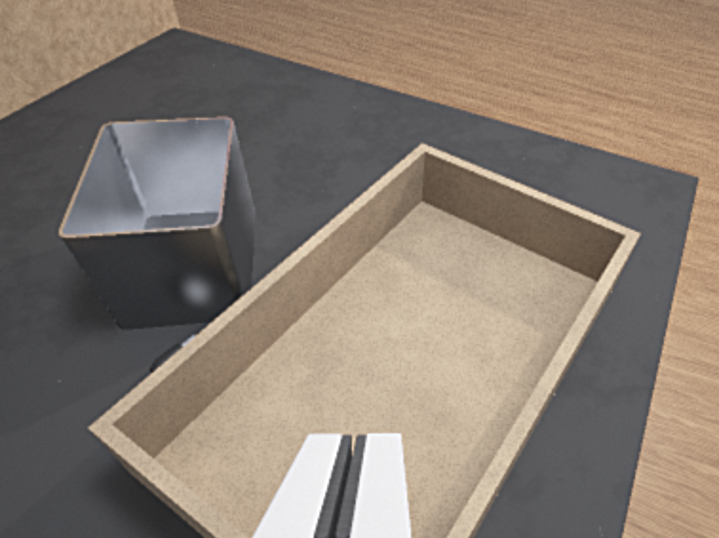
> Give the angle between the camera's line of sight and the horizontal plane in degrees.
47
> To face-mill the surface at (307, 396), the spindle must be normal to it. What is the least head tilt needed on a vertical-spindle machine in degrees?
0
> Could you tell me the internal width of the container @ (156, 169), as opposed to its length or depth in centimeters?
9.9
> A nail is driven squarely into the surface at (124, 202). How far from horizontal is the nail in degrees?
0
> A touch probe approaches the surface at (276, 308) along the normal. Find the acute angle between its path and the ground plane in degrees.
0
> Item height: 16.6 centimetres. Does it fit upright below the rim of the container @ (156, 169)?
no
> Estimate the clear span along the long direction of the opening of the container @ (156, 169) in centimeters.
13.2
